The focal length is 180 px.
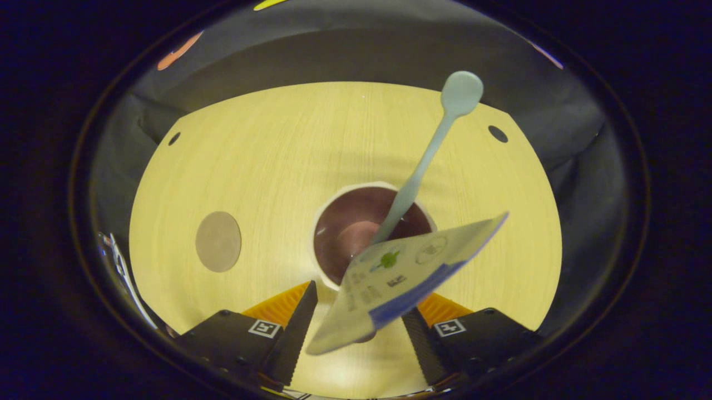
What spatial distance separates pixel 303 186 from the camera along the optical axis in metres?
0.228

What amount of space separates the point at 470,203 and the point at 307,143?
0.266 meters

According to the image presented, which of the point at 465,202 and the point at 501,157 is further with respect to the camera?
the point at 501,157

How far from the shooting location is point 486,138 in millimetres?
276

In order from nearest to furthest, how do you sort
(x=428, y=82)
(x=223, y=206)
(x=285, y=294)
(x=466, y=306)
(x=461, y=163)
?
(x=285, y=294), (x=466, y=306), (x=223, y=206), (x=461, y=163), (x=428, y=82)

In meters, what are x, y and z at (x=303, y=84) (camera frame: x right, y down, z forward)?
(-0.141, -0.346, 0.340)

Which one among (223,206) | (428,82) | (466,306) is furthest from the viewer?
(428,82)

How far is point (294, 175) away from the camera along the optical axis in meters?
0.235

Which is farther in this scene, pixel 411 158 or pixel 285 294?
pixel 411 158

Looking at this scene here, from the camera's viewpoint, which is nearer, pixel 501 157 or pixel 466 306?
pixel 466 306

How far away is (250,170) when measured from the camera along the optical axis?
238mm

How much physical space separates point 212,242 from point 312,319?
0.187 meters

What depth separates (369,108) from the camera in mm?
293

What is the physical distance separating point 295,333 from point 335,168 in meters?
0.219

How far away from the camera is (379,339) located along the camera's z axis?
158 mm

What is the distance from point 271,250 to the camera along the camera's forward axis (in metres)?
0.194

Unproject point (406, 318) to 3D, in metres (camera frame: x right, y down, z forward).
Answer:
(0.033, 0.088, 0.097)

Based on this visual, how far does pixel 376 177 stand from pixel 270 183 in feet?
0.488

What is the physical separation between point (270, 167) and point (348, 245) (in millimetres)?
174

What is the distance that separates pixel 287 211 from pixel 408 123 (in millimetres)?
254

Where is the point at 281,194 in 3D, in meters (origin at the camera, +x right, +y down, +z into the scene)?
(-0.103, -0.016, 0.223)

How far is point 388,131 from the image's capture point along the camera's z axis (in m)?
0.268

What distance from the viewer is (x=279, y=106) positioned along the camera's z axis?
0.985ft
